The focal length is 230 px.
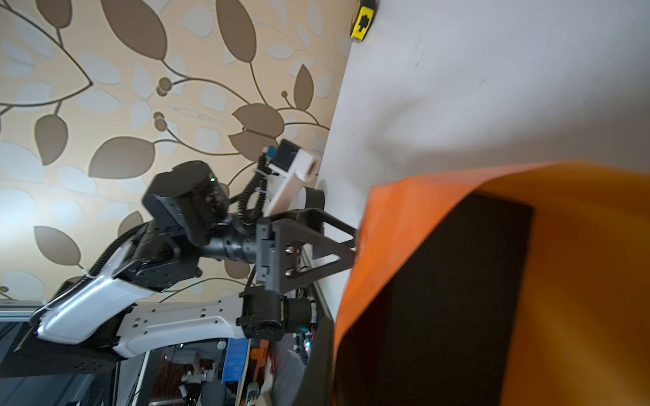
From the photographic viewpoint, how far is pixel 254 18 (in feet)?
1.897

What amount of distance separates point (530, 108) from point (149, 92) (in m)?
0.720

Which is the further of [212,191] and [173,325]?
[173,325]

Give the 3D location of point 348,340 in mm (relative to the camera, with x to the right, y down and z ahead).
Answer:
(8, 43, 78)

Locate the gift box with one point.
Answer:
(443, 300)

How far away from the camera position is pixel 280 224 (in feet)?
0.771

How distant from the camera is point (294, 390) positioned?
0.536m

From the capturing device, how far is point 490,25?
8.51 inches

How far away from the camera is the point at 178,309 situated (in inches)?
16.85

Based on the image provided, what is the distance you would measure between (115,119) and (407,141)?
0.666 metres

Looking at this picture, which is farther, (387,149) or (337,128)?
(337,128)

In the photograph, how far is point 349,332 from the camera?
0.278 ft

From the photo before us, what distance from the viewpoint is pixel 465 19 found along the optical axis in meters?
0.245

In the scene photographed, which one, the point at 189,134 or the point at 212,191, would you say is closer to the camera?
the point at 212,191

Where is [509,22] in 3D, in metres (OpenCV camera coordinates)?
(0.166, -0.151, 0.199)

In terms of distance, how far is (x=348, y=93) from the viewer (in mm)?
525

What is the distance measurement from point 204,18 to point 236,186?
391mm

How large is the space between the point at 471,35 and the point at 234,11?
0.566m
